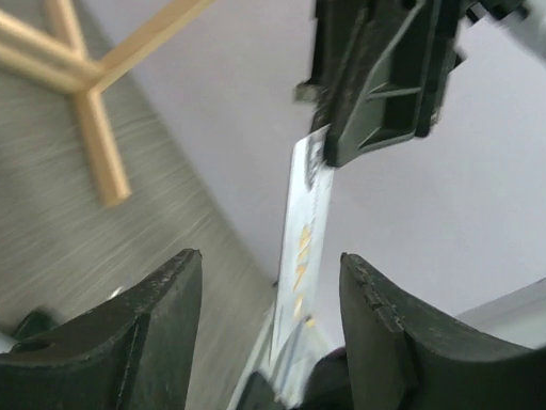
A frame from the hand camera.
Fingertips to the thin credit card at (309, 172): how far in m? A rough figure will do. About 0.04 m.
